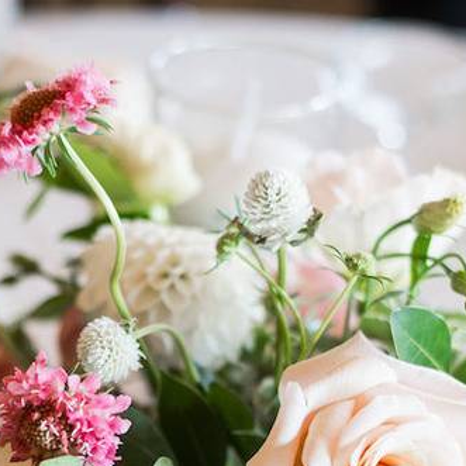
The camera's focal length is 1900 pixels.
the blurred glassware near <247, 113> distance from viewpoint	34in
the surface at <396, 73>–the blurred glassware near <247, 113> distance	20in
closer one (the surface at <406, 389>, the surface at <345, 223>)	the surface at <406, 389>
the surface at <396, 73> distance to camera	53in
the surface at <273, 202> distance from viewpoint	26in
